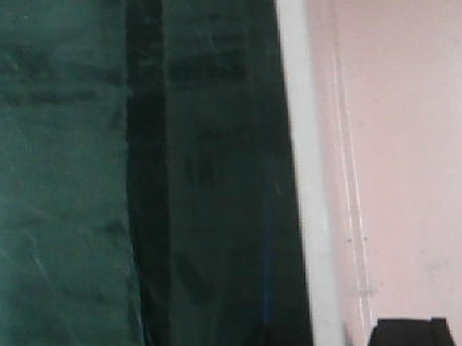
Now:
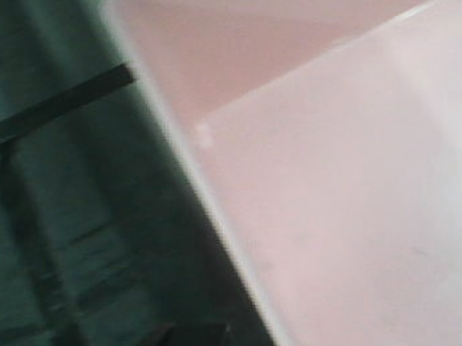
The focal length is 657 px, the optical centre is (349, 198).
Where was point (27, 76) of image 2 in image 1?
out of view
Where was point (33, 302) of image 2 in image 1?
[123, 46]
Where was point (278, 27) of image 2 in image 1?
out of view
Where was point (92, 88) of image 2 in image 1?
out of view
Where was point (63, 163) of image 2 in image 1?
out of view
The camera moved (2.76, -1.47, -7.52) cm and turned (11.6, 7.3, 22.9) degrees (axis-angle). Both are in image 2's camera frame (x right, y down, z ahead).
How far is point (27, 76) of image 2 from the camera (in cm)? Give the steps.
Match in image 1: out of view, so can't triangulate
Depth by eye ≈ 37.8 cm
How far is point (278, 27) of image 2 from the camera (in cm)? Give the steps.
Match in image 1: out of view, so can't triangulate
Depth by eye ≈ 33.6 cm
